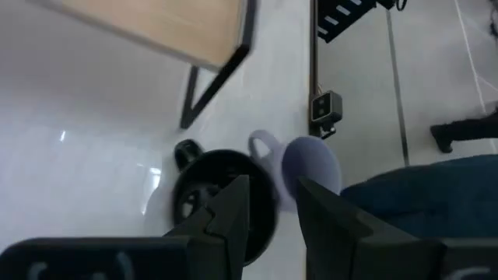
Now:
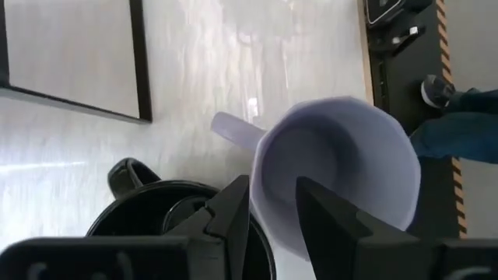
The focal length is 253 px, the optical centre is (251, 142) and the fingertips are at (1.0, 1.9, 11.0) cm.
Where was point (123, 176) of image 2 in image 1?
[183, 152]
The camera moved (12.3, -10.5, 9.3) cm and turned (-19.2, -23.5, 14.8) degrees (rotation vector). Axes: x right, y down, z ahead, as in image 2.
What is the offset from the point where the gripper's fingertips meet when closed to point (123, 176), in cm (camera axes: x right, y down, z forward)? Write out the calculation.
Match in image 1: (183, 152)
Lens distortion: small
Without the rotation = (183, 152) rotated by (19.2, 23.5, -14.8) degrees = (281, 69)
Shift in x = 281 - 123 = 158 px
Pixels from centre = 281 - 251 = 30 px
Depth = (focal length * move right - pixels from centre * move ahead) / shift = (253 * 12.3 - 30 * 9.3) / 158 = (3111.9 - 279) / 158 = 2832.9 / 158 = 17.9 cm
Right of the camera = (x - centre x) * depth / focal length = (123 - 251) * 17.9 / 253 = -9.1 cm
Down from the camera = (y - centre y) * depth / focal length = (176 - 142) * 17.9 / 253 = 2.4 cm
Offset = (right, down, depth) - fingertips = (-9.1, 2.4, 17.9) - (1.0, 1.9, 11.0) = (-10.1, 0.5, 6.9) cm
Between the fingers? no
